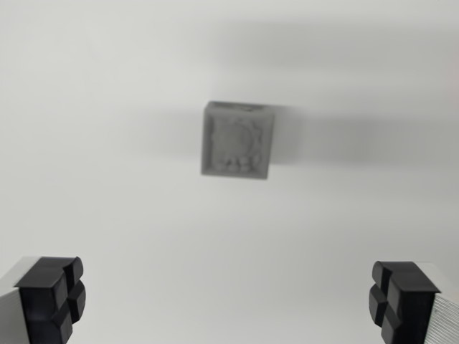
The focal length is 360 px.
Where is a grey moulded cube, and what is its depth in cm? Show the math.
Position in the image: (238, 129)
Endpoints: (203, 137), (271, 142)
Span in pixels = sqrt((271 - 203)^2 + (142 - 137)^2) = 68 px
True span ≈ 5.3 cm
Distance from the camera = focal length * true span / span in pixels = 360 * 5.3 / 68 = 28.1 cm
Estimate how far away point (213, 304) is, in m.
0.39
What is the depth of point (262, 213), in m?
0.36
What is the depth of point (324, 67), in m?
0.32
